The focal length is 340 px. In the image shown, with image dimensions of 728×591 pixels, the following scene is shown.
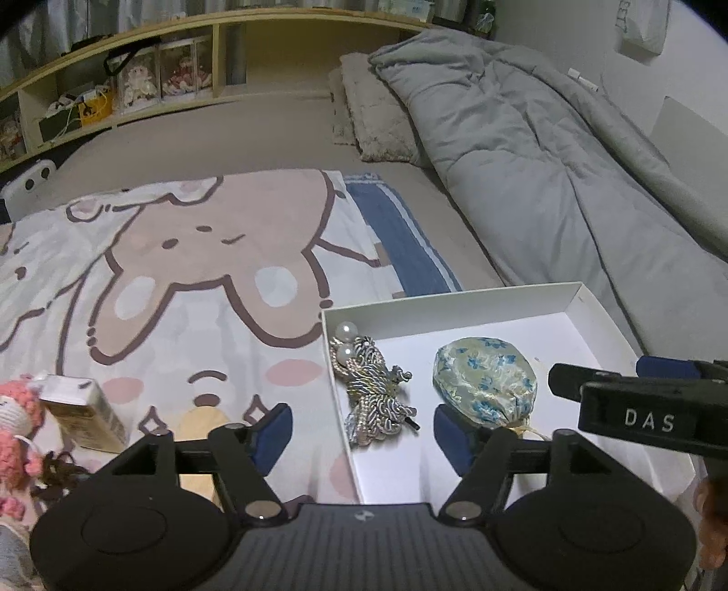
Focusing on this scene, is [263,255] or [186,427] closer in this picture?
[186,427]

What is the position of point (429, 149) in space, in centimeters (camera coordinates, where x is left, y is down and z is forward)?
(-12.3, -34.2, 56.4)

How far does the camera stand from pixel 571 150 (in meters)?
0.448

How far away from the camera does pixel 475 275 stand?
44.6cm

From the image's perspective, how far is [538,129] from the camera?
0.495m

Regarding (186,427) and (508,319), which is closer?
(186,427)

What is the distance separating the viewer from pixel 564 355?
1.112 ft

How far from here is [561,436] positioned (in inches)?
3.34

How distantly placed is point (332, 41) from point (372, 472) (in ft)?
4.309

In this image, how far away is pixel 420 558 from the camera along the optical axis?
4.8cm

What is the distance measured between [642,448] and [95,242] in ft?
2.474

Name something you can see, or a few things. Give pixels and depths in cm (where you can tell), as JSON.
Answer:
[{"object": "small cream carton", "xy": [84, 414], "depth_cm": 17.6}, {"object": "cartoon-rabbit printed blanket", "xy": [191, 272], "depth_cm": 35.5}, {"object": "pink crocheted doll", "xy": [16, 423]}]

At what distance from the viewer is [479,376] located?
0.272 metres

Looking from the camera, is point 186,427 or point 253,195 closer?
point 186,427

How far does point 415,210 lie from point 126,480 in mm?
550

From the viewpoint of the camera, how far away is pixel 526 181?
44.5 cm

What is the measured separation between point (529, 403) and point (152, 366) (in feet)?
1.108

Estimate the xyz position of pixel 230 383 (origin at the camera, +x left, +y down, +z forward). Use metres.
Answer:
(0.118, 0.046, 0.281)
